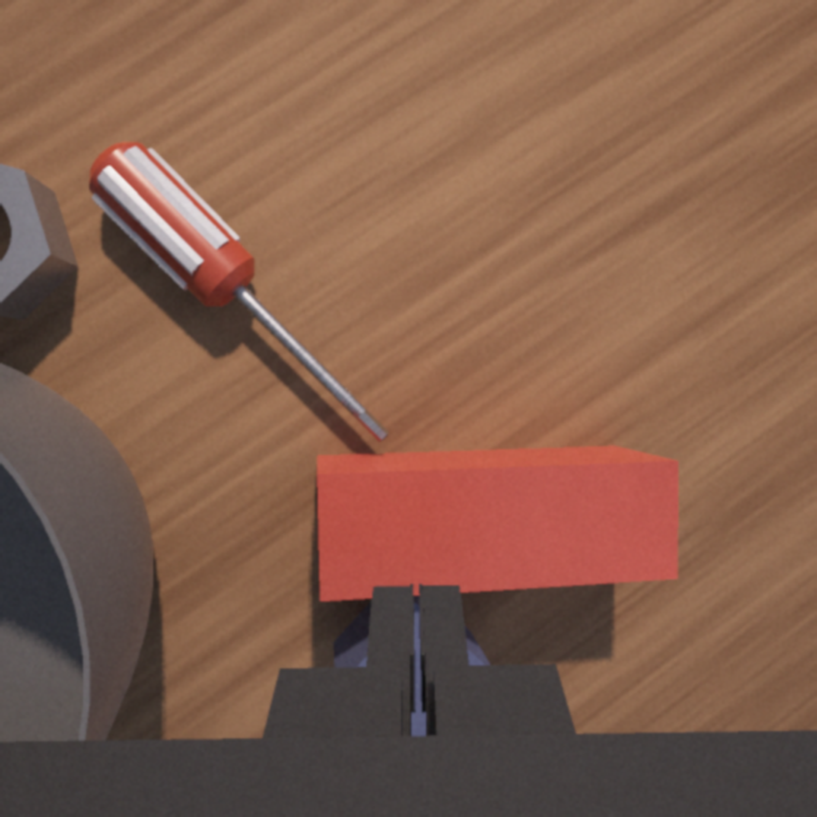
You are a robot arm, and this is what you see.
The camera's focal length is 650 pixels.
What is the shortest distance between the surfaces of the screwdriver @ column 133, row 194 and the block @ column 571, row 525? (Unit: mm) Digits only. 5
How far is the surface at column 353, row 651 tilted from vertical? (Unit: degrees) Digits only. 0
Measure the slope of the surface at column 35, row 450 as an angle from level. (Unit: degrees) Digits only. 89
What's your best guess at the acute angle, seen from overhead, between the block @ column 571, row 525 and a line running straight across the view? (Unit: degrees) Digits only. 1
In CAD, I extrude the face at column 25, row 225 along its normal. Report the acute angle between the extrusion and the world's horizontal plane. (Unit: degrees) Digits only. 90
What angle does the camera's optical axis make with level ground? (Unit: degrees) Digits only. 82
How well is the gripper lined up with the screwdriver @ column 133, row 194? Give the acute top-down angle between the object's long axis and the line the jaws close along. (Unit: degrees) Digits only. 47
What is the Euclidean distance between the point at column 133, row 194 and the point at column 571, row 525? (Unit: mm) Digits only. 147
